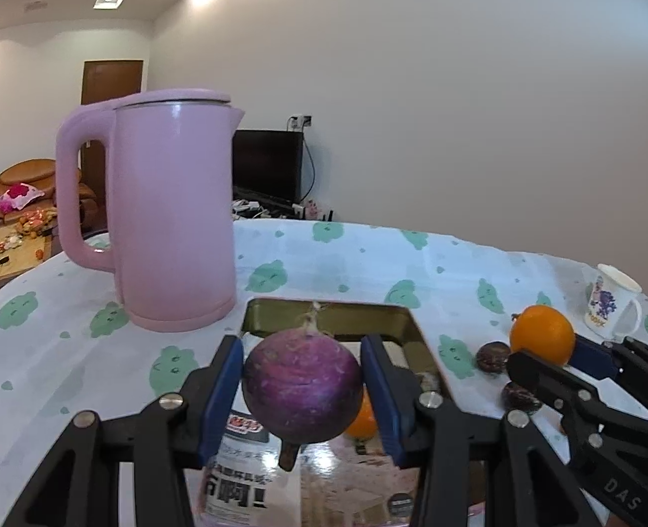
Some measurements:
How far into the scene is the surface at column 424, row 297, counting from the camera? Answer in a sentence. It's 0.392 m away.
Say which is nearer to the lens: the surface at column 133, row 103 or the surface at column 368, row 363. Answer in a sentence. The nearer one is the surface at column 368, row 363.
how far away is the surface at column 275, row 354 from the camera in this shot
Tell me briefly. 0.107 m from the camera.
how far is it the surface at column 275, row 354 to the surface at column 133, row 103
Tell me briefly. About 0.236 m.
